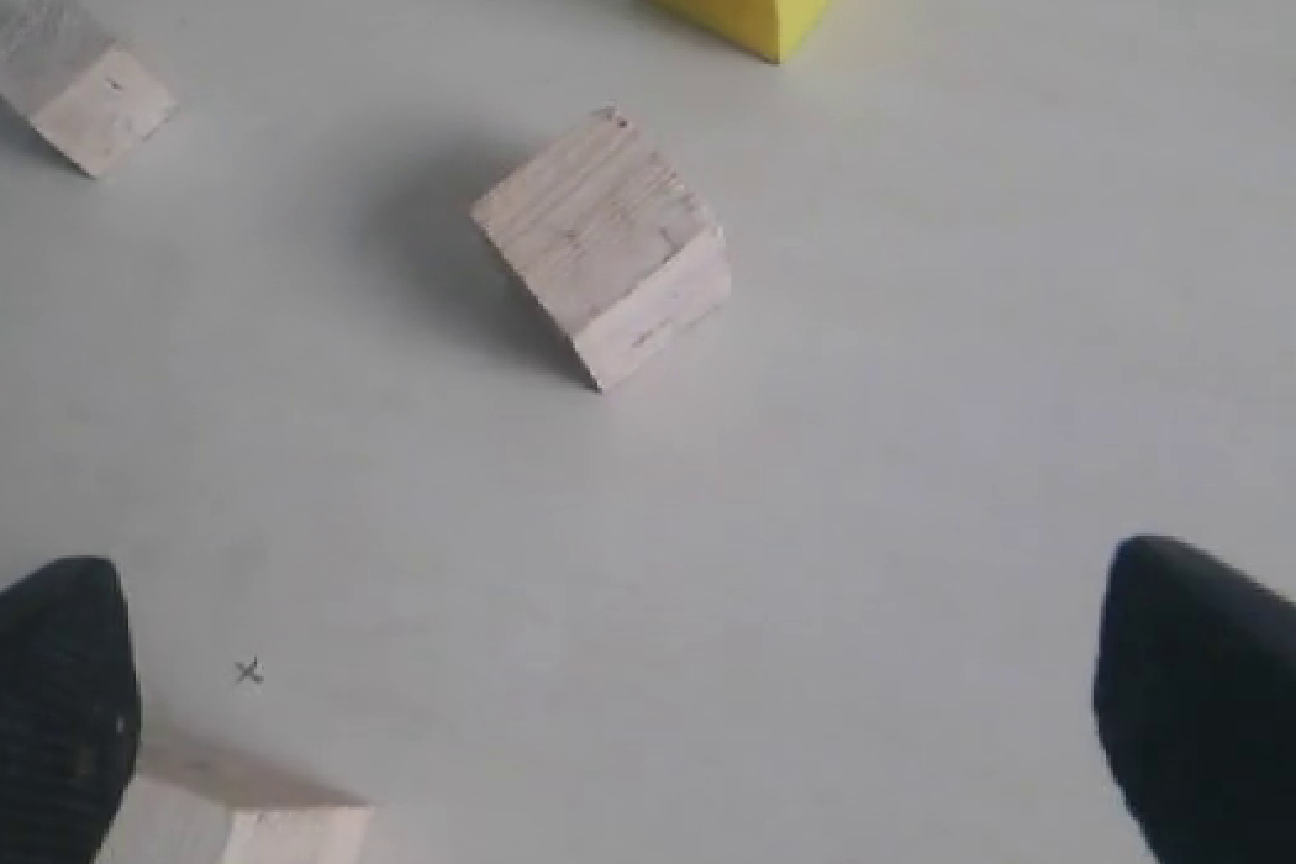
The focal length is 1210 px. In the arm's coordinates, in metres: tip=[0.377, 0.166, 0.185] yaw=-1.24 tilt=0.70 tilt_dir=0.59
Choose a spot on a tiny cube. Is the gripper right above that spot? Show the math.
Tiny cube: pixel (596, 223)
Going straight down, the gripper lands at: (757, 680)
Gap right in the image ≈ -0.036 m
Gap up in the image ≈ 0.114 m
Image right, in the arm's axes = (cos(yaw), sin(yaw)) = (cos(-1.24), sin(-1.24)) = (0.325, -0.946)
Image up, in the arm's axes = (-sin(yaw), cos(yaw)) = (0.946, 0.325)
Move = gap right × image right + gap up × image up = -0.036 × (0.325, -0.946) + 0.114 × (0.946, 0.325) = (0.096, 0.071) m
Goal = tip + move = (0.377, 0.166) + (0.096, 0.071) = (0.473, 0.237) m
Length of the move = √(0.096² + 0.071²) = 0.119 m
Lined up (within 0.02 m)? 0.119 ≥ 0.02, so no
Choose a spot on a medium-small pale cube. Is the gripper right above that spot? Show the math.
Medium-small pale cube: pixel (223, 845)
Going straight down, the gripper lands at: (757, 680)
Gap right in the image ≈ -0.103 m
Gap up in the image ≈ -0.033 m
Image right, in the arm's axes = (cos(yaw), sin(yaw)) = (cos(-1.24), sin(-1.24)) = (0.325, -0.946)
Image up, in the arm's axes = (-sin(yaw), cos(yaw)) = (0.946, 0.325)
Move = gap right × image right + gap up × image up = -0.103 × (0.325, -0.946) + (-0.033) × (0.946, 0.325) = (-0.065, 0.087) m
Goal = tip + move = (0.377, 0.166) + (-0.065, 0.087) = (0.312, 0.253) m
Length of the move = √((-0.065)² + 0.087²) = 0.109 m
Lined up (within 0.02 m)? 0.109 ≥ 0.02, so no
